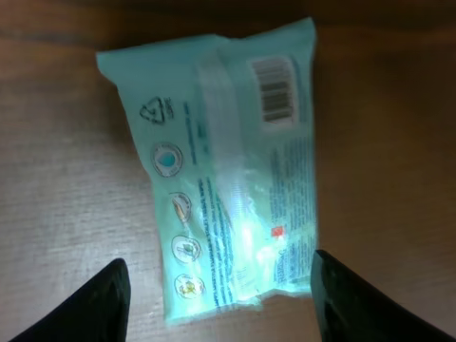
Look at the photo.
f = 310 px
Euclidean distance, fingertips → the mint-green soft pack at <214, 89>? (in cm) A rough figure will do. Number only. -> 7
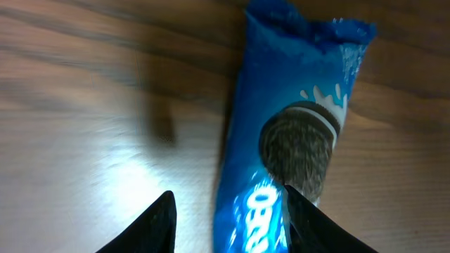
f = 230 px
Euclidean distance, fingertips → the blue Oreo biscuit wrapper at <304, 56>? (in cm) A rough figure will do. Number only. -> 8
